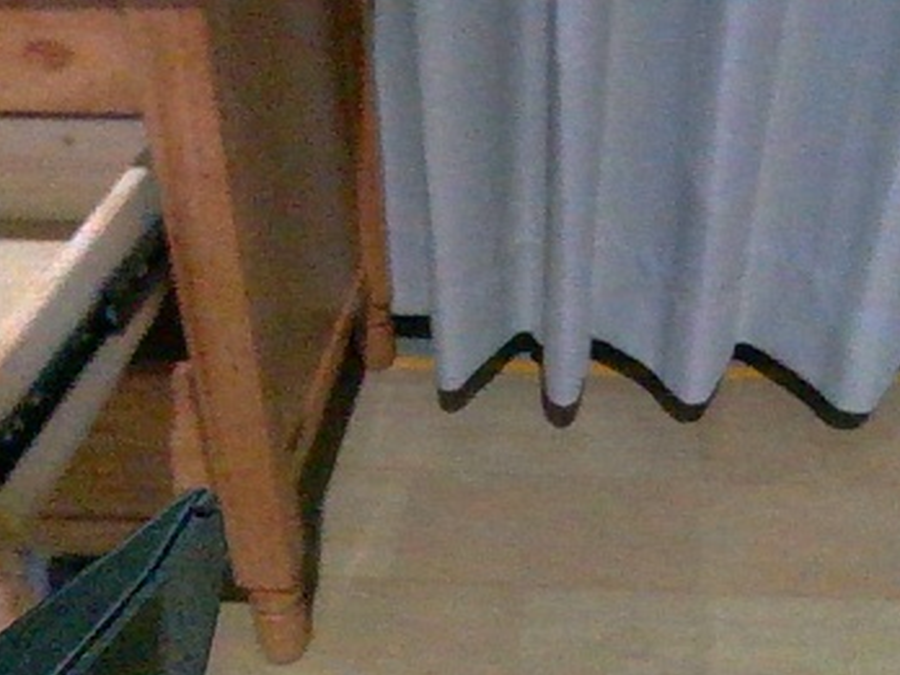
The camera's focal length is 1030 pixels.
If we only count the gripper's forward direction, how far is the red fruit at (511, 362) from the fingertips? I can't see the red fruit here.
side-to-side offset of the nightstand at (231, 184) from fingertips left 0.164 meters
